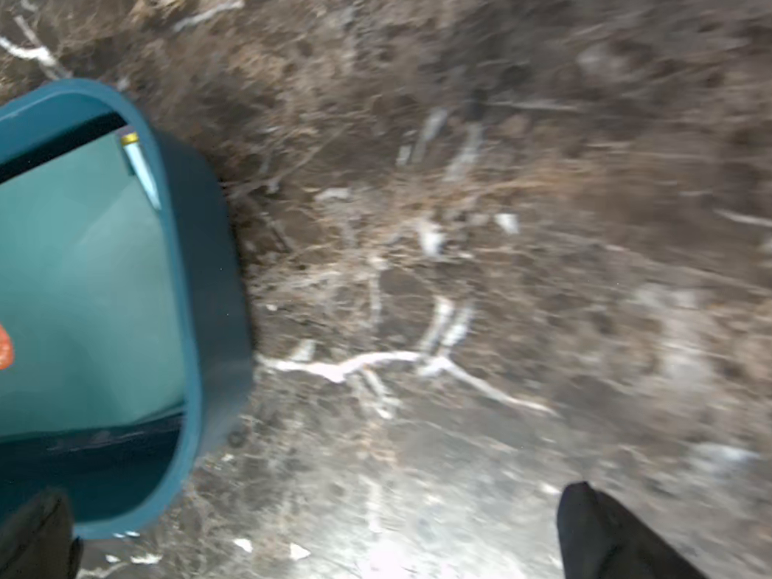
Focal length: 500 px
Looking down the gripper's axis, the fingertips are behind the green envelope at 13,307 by 11.5 cm.
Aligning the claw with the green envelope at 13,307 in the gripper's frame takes 13.3 cm left and 3.8 cm down.
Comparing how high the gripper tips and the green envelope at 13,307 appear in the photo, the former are lower.
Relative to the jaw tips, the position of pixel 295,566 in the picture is lower.
